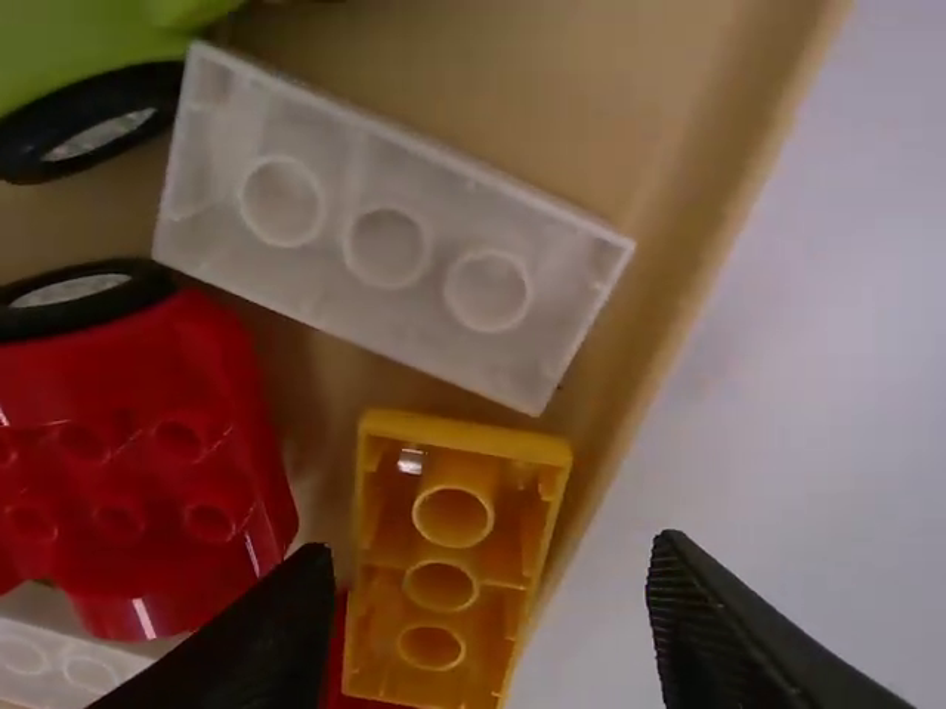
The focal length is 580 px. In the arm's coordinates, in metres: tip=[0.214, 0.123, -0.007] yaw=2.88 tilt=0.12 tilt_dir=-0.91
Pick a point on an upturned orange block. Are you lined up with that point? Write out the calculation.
Upturned orange block: pixel (439, 587)
Where the gripper would land: (492, 543)
Error right in the picture: about -0.010 m
Error up in the picture: about -0.011 m
Picture right, in the arm's axes = (cos(yaw), sin(yaw)) = (cos(2.88), sin(2.88)) = (-0.966, 0.259)
Picture up, in the arm's axes = (-sin(yaw), cos(yaw)) = (-0.259, -0.966)
Move = error right * picture right + error up * picture up = -0.010 * (-0.966, 0.259) + (-0.011) * (-0.259, -0.966) = (0.013, 0.008) m
New position = tip + move = (0.214, 0.123) + (0.013, 0.008) = (0.227, 0.131) m
Distance to move = sqrt(0.013^2 + 0.008^2) = 0.015 m
Lined up (within 0.02 m)? 0.015 < 0.02, so yes
